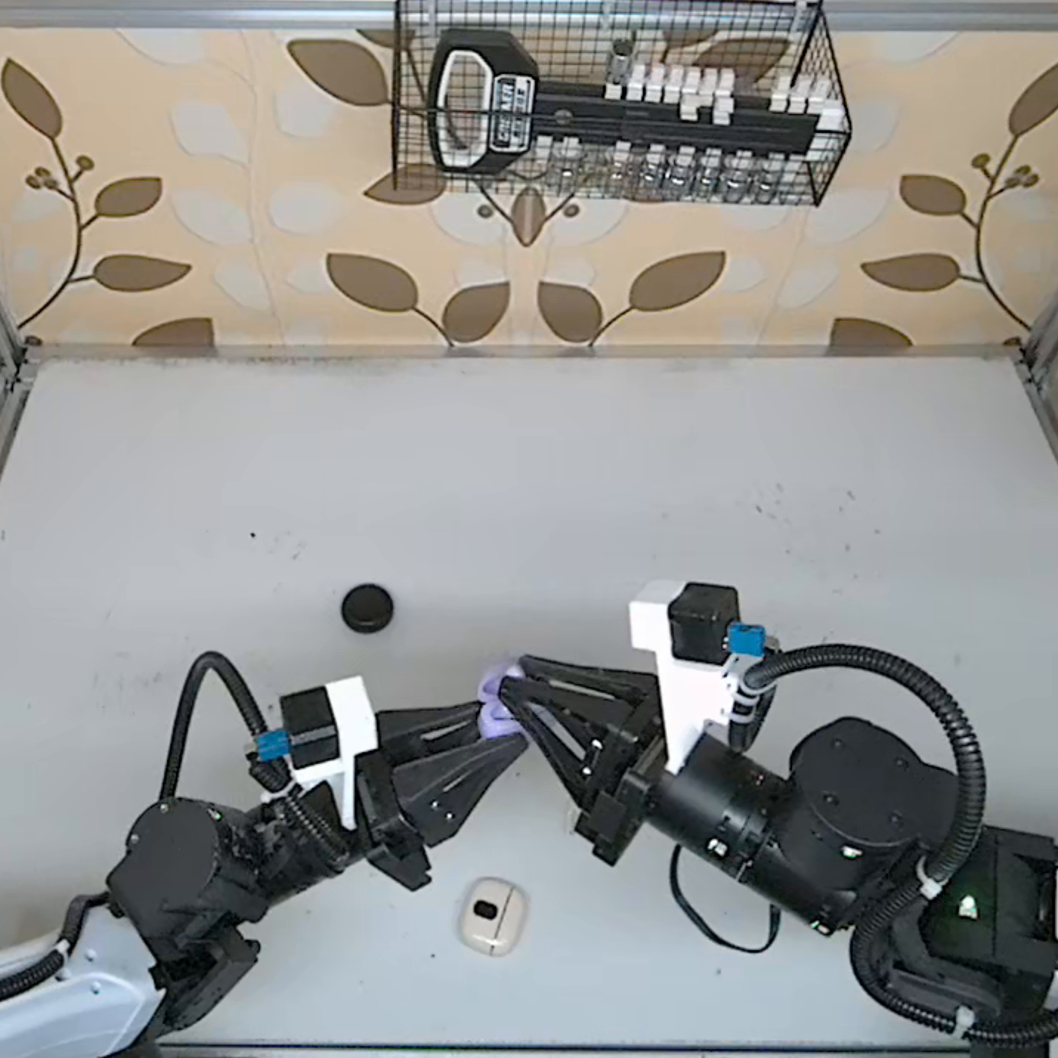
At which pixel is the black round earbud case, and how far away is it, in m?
(367, 608), 1.010 m
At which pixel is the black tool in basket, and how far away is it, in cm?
(488, 110), 85.2 cm
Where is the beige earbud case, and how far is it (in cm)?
(492, 918), 81.8 cm
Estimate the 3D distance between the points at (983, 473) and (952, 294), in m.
0.211
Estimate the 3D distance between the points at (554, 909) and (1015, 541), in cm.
58.8
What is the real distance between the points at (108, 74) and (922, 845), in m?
0.908
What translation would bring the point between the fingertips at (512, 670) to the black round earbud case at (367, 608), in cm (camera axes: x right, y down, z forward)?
-11.4, 1.8, 40.1
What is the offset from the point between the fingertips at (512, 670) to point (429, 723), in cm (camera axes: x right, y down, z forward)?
-4.7, 3.6, 2.5
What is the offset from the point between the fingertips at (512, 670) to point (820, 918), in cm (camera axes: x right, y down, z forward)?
14.3, 10.1, -9.1
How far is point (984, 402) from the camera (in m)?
1.191
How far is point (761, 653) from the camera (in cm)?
51.4
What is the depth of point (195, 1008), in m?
0.623
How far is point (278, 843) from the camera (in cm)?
60.8
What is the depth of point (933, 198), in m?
1.101
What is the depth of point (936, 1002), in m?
0.502
